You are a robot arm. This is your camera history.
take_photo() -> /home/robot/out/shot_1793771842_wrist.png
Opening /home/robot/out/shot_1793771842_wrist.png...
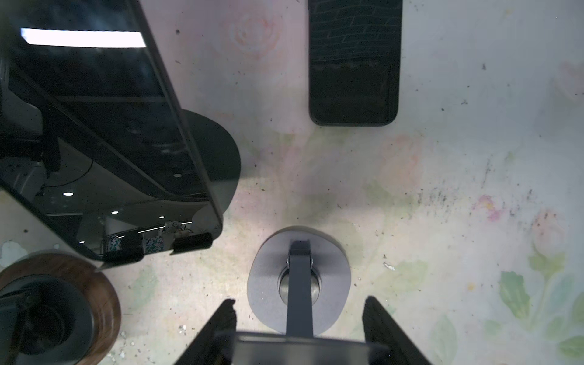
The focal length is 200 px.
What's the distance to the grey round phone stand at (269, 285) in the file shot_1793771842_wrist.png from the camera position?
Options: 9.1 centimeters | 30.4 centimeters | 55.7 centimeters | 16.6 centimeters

16.6 centimeters

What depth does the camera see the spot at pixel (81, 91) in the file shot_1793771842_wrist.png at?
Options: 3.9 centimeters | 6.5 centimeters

6.5 centimeters

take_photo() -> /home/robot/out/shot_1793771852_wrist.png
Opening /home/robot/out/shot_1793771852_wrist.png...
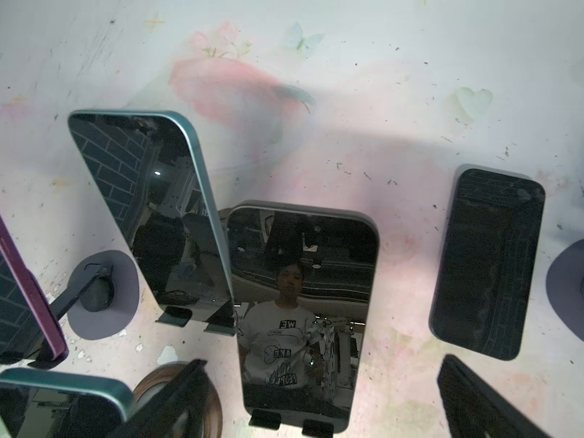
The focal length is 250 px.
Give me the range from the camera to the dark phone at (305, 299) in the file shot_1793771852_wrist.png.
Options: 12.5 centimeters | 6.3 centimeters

12.5 centimeters

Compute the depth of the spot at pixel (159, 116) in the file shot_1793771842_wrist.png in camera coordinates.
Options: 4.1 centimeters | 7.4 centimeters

7.4 centimeters

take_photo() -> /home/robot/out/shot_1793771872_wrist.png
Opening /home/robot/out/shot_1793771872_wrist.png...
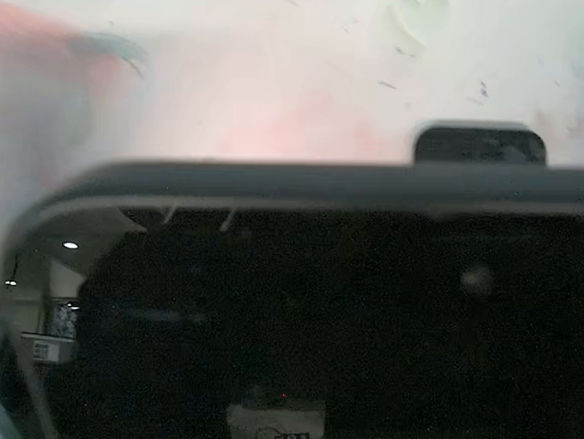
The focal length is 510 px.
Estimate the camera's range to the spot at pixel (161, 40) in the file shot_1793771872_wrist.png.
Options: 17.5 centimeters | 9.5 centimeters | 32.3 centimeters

32.3 centimeters

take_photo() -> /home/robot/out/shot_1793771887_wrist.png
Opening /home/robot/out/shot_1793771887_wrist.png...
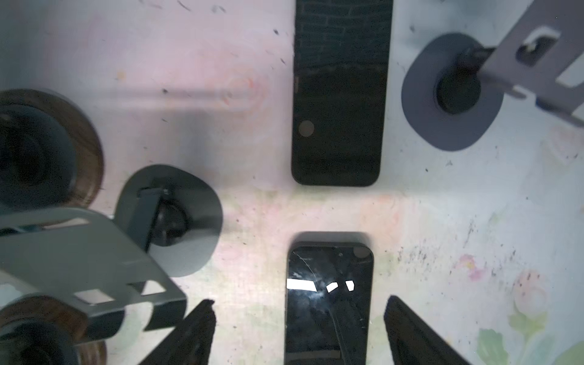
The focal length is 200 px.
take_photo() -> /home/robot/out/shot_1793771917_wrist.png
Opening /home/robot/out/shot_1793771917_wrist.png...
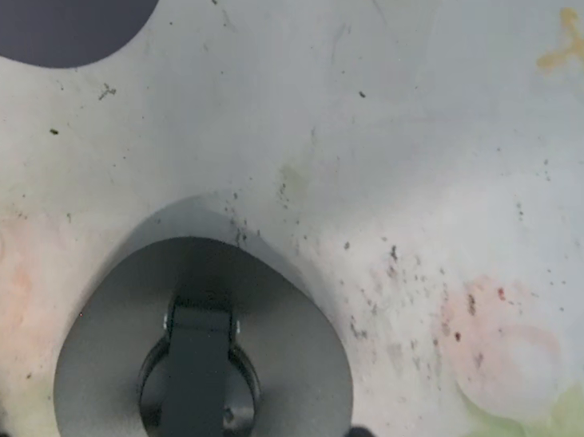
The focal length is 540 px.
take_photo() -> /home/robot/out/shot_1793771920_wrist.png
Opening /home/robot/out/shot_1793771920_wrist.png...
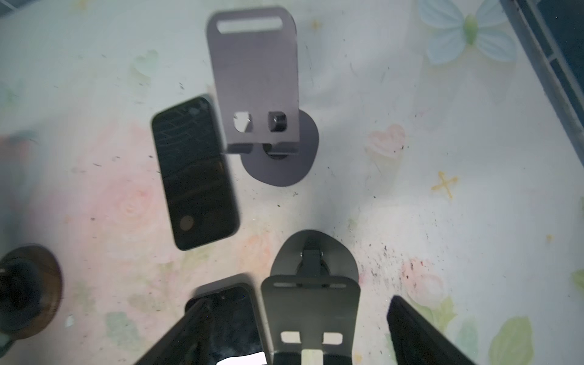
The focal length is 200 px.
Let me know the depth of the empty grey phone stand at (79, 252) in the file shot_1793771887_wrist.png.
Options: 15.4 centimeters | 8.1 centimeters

8.1 centimeters

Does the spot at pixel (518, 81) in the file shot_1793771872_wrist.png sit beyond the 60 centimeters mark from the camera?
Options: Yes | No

No

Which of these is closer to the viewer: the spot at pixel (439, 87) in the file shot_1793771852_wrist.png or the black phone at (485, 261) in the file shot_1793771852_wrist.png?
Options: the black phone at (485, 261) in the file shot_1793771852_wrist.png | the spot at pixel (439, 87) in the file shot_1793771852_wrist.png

the black phone at (485, 261) in the file shot_1793771852_wrist.png

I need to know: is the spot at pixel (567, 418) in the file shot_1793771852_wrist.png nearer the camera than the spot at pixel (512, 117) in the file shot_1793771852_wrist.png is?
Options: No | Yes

Yes

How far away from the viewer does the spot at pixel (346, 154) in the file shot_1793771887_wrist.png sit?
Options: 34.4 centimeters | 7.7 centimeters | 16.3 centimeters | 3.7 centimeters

16.3 centimeters

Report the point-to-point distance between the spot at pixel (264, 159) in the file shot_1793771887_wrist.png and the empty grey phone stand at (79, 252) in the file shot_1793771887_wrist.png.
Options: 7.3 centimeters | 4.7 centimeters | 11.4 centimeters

11.4 centimeters

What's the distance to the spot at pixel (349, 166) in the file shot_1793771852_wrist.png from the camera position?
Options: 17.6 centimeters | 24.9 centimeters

24.9 centimeters

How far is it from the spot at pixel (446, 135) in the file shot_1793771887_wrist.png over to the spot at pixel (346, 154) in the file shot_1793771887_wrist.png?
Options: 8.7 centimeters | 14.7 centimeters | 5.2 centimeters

8.7 centimeters

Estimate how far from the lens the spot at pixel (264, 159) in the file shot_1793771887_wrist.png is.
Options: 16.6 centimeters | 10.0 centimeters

16.6 centimeters

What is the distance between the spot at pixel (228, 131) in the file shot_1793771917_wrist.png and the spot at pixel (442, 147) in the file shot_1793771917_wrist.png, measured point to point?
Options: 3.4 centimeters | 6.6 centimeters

6.6 centimeters

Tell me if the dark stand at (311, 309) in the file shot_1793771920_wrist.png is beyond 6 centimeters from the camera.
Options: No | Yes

Yes

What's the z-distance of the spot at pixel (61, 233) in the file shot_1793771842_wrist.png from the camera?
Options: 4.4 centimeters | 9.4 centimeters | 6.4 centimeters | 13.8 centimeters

9.4 centimeters

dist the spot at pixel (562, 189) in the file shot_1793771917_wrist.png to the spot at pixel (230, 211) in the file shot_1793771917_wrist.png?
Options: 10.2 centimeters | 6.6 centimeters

10.2 centimeters

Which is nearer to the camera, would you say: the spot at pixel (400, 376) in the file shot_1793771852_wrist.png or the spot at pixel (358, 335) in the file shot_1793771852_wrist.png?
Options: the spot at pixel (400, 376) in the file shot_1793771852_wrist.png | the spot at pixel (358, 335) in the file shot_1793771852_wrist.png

the spot at pixel (358, 335) in the file shot_1793771852_wrist.png

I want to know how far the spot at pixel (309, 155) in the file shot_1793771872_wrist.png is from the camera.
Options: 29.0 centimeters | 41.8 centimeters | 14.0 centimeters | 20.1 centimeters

29.0 centimeters

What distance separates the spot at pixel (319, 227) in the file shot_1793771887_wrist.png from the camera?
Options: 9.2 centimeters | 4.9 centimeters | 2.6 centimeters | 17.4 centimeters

17.4 centimeters

